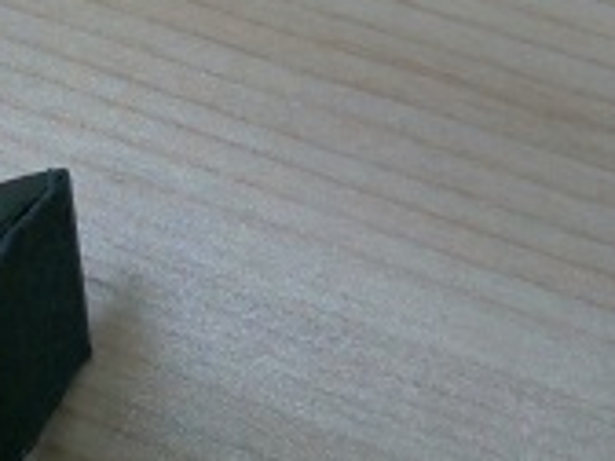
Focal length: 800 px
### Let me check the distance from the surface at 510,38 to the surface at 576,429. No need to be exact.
I get 6 cm.

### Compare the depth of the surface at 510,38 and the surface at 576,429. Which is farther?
That's the surface at 510,38.

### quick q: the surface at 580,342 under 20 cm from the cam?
Yes.

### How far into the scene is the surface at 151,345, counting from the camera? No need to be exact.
Depth: 10 cm.

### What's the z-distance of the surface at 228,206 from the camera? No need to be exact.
Around 11 cm.

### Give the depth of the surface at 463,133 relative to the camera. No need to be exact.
Maybe 11 cm.

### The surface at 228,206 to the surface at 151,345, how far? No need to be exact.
approx 2 cm

